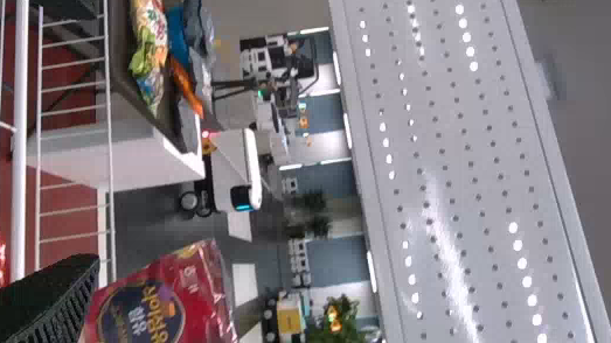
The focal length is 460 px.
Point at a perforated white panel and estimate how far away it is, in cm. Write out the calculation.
Pixel: (452, 173)
Endpoints: (361, 196), (562, 159)
Size in pixels = sqrt((562 - 361)**2 + (196 - 159)**2) = 204 px
Actual size ~ 19.0 cm
Depth = focal length * actual size / size in pixels = 460 * 19.0 / 204 = 42.8 cm
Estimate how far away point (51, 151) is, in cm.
175.4
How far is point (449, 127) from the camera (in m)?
0.437
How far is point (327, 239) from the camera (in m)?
6.921
